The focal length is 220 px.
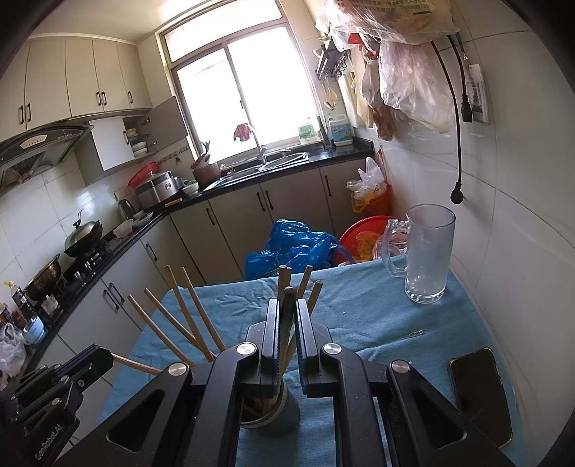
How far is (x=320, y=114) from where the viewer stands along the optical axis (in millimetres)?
1486

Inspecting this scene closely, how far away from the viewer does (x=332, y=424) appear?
8.14 inches

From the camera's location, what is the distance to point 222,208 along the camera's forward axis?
1408 mm

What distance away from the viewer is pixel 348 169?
1.199m

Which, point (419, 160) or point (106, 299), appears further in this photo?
point (106, 299)

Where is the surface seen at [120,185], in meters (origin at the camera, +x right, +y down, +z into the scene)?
(-1.452, -0.559, 1.512)

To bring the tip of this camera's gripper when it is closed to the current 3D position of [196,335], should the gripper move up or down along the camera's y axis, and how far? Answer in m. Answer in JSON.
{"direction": "down", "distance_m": 0.048}

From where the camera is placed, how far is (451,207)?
0.481 m

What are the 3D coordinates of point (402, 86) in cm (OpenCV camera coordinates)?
(26.9, -36.8, 34.3)

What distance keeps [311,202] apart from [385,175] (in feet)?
1.601

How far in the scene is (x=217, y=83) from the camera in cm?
148.6

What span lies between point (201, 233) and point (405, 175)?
134.4cm

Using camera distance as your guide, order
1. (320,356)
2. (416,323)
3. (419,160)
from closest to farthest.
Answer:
(320,356) → (416,323) → (419,160)

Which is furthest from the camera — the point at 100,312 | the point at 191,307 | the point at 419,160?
the point at 100,312

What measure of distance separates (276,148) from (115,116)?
4.666 ft

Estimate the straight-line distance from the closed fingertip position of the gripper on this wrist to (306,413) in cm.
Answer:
21.0

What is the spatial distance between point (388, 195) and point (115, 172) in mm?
2075

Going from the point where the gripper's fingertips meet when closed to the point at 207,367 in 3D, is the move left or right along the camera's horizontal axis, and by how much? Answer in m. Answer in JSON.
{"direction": "left", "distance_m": 0.030}

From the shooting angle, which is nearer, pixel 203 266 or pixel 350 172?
pixel 350 172

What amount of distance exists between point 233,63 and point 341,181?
142.3 cm

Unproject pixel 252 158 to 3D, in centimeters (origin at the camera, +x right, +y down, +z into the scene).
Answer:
(-26.6, -77.6, 177.9)

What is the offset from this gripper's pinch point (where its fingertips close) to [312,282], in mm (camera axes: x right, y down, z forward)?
(59, 35, 324)

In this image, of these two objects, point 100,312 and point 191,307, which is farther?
point 100,312

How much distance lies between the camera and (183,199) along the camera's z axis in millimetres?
1471

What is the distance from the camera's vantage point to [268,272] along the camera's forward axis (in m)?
0.773

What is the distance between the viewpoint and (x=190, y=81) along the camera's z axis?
1.462m

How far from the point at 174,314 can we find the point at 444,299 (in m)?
0.584
